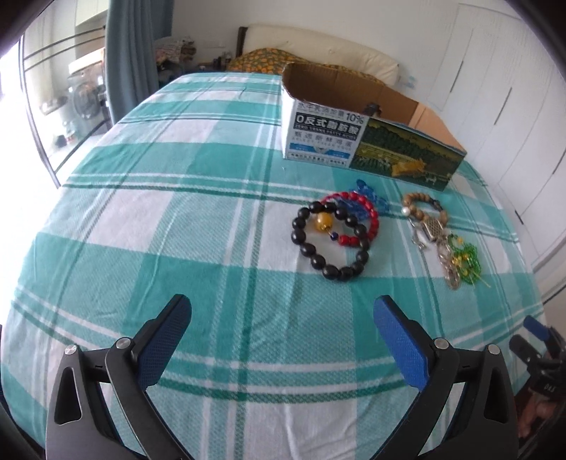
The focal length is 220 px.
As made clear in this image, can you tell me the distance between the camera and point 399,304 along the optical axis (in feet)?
0.535

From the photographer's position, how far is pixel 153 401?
9.3 centimetres

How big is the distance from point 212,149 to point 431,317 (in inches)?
12.19

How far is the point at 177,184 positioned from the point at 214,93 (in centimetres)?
32.1

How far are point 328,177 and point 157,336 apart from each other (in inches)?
9.34

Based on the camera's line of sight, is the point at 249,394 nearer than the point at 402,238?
Yes

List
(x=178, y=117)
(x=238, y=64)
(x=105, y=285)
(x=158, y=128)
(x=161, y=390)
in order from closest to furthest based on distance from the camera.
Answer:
1. (x=161, y=390)
2. (x=105, y=285)
3. (x=158, y=128)
4. (x=178, y=117)
5. (x=238, y=64)

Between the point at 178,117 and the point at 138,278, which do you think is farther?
the point at 178,117

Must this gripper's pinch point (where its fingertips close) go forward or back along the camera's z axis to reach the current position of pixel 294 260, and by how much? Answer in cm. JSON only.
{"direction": "forward", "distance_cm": 4.6}

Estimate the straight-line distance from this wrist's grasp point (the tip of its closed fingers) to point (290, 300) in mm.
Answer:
29

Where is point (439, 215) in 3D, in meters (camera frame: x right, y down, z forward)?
(0.224, -0.027, 0.249)

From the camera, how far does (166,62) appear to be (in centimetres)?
134.3

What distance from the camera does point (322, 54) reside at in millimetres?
1594

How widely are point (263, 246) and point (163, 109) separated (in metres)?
0.359

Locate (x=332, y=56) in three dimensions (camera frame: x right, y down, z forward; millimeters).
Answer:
(516, -1772, 1605)

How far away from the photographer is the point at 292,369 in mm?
125

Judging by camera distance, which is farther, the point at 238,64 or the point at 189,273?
the point at 238,64

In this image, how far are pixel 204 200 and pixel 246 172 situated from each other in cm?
6.1

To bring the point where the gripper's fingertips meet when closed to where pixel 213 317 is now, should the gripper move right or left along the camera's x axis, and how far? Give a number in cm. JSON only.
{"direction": "left", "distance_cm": 4.7}

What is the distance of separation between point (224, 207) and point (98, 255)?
0.132m

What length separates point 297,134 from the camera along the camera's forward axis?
234 millimetres

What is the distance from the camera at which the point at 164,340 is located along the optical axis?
0.077 m

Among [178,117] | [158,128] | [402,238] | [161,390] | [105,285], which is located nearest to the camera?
[161,390]

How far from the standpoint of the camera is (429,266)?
0.194 meters

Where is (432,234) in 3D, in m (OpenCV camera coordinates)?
(0.176, 0.000, 0.211)

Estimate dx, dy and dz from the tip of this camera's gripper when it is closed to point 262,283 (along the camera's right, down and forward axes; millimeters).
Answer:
(-14, 2, 30)

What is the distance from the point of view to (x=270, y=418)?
4.00 inches
